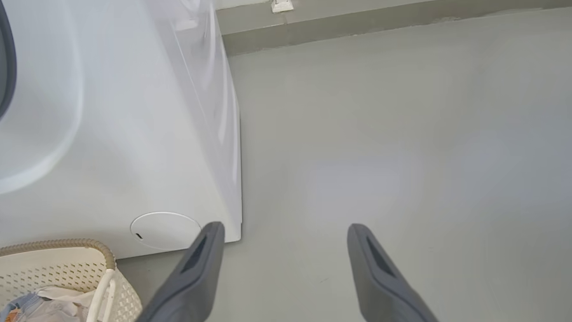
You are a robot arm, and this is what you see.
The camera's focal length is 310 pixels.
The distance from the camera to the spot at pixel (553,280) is 0.425m.
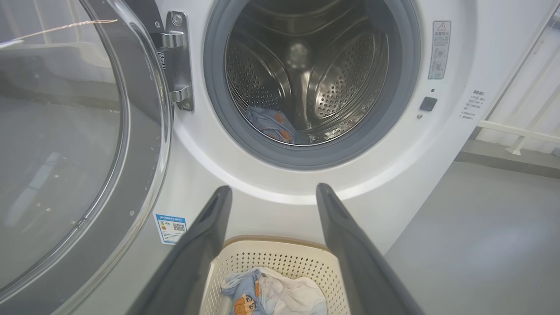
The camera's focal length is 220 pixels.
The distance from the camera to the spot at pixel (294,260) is 0.482m.
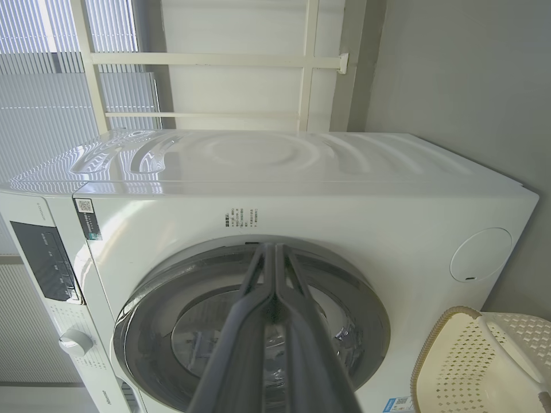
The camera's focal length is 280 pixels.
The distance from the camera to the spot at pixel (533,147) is 0.445m.
